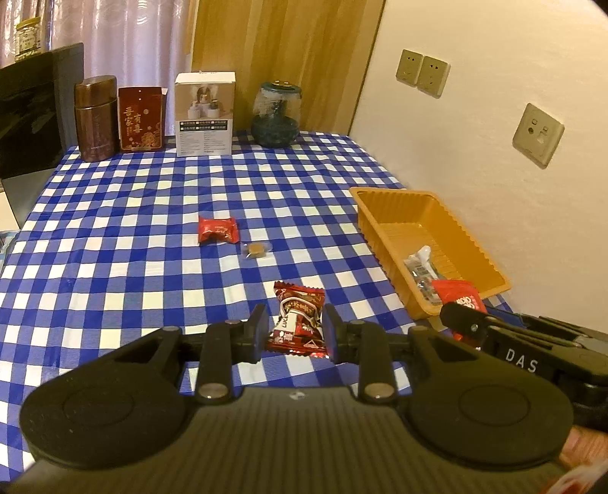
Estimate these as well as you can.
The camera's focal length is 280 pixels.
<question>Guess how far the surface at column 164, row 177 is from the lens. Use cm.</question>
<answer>The estimated depth of the surface at column 164, row 177 from the camera is 54.1 centimeters.</answer>
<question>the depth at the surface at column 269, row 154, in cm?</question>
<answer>From the lens, the surface at column 269, row 154 is about 68.3 centimeters away.</answer>
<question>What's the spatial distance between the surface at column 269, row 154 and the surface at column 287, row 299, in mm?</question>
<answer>distance from the surface at column 269, row 154 to the surface at column 287, row 299 is roughly 585 millimeters</answer>
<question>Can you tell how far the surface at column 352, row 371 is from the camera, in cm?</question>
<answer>Along the camera's viewing axis, the surface at column 352, row 371 is 30.4 centimeters out.</answer>
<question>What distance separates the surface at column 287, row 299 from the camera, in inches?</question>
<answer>From the lens, the surface at column 287, row 299 is about 6.1 inches away.</answer>
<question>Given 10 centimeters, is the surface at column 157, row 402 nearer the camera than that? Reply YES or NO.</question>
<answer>YES</answer>
